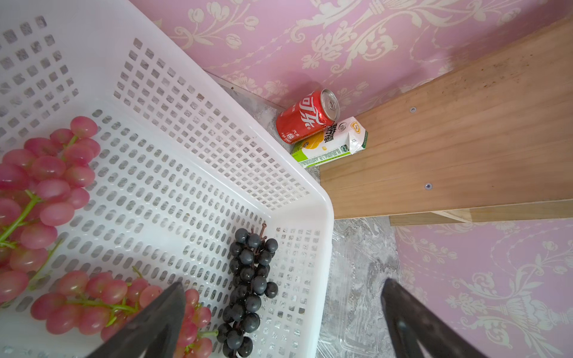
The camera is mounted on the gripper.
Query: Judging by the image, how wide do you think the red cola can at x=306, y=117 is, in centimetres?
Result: 6.1
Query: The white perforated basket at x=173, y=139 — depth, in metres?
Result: 0.254
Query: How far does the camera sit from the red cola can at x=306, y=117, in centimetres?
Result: 34.7
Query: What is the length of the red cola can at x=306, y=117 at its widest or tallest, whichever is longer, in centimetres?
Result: 12.2
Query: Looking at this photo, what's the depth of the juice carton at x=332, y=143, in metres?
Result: 0.355
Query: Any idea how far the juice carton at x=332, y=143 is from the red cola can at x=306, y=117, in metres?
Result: 0.062
